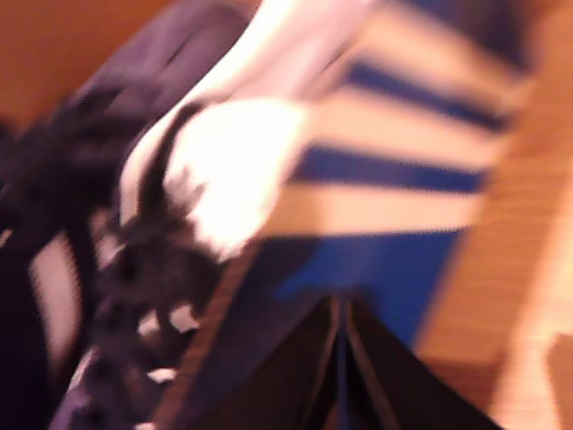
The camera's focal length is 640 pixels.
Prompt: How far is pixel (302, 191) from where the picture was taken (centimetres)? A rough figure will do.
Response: 15 centimetres

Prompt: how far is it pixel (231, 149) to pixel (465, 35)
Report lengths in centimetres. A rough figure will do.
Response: 8 centimetres

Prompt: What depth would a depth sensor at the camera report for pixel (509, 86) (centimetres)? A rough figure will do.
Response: 24 centimetres

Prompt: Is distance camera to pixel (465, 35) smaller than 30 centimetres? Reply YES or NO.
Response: YES

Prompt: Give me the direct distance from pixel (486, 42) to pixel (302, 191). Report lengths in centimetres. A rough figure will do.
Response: 10 centimetres

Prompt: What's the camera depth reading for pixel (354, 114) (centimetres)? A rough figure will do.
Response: 16 centimetres

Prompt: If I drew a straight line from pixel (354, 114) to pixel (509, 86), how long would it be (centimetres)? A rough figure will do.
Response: 11 centimetres

